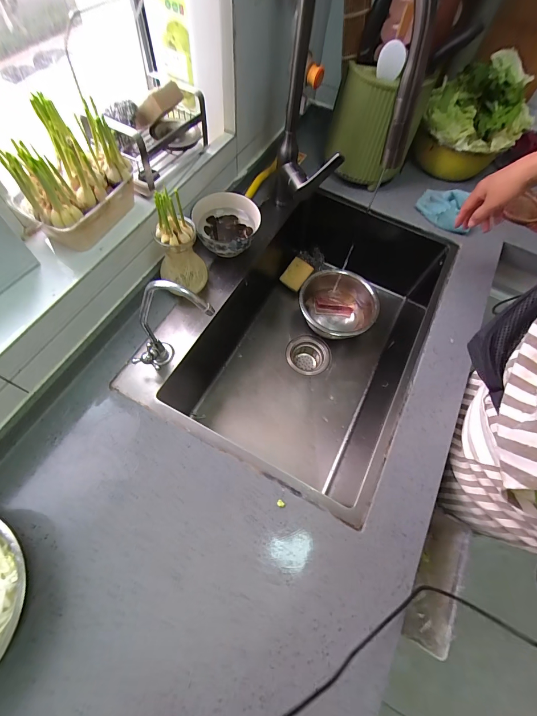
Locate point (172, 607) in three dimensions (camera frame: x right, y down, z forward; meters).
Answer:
(-0.119, 0.310, 0.395)

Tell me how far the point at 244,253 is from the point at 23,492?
53.0 centimetres

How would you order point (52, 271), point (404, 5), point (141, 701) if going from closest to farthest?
point (141, 701), point (52, 271), point (404, 5)

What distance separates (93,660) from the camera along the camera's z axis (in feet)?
1.214

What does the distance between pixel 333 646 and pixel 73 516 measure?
373 millimetres

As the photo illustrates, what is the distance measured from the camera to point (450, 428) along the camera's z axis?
1.716 feet

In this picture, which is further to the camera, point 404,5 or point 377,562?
point 404,5

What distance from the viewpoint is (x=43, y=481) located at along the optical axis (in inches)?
17.67

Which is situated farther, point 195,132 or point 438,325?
point 438,325

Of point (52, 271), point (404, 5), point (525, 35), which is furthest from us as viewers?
point (525, 35)

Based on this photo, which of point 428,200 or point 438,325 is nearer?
point 438,325

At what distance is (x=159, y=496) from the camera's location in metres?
0.449

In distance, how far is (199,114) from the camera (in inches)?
20.36

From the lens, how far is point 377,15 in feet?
1.863

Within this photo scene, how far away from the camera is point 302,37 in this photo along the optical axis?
0.461 metres

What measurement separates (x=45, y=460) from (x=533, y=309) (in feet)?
2.223

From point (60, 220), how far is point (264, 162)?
1.712 feet

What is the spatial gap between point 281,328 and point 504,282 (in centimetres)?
55.0

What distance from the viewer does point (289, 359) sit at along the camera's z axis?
0.797m

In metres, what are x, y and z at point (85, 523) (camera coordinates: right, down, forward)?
(-0.247, 0.223, 0.429)

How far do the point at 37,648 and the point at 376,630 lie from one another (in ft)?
1.310

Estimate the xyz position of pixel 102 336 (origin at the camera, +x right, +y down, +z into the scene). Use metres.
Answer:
(-0.279, -0.037, 0.534)

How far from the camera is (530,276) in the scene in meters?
0.755
